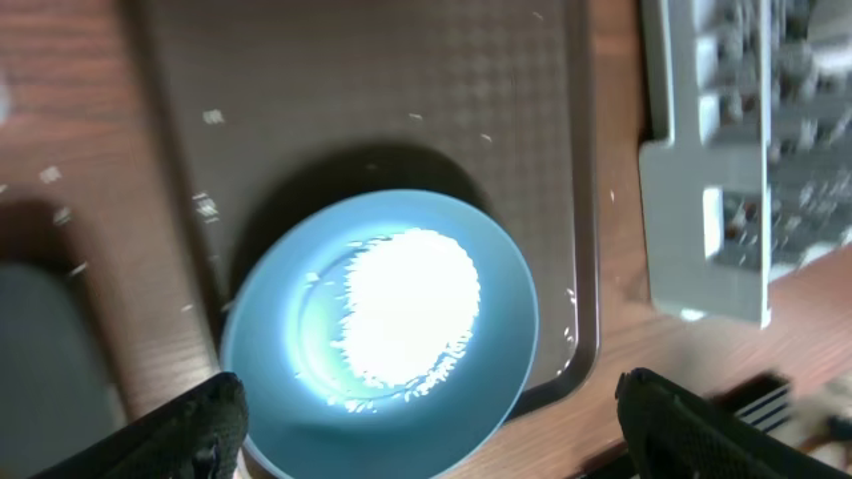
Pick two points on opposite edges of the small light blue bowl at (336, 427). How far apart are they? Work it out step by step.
Real size: about 20.4 cm
Edge pixels: (224, 334), (537, 334)
Apparent size = 537 - 224 = 313 px
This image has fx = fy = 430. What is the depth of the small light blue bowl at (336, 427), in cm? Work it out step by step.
Depth = focal length * real size / apparent size = 430 * 20.4 / 313 = 28.0 cm
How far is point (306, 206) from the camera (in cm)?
27.9
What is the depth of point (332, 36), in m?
0.27
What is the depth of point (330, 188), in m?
0.28
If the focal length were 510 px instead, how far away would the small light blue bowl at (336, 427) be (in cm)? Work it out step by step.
Depth = focal length * real size / apparent size = 510 * 20.4 / 313 = 33.2 cm
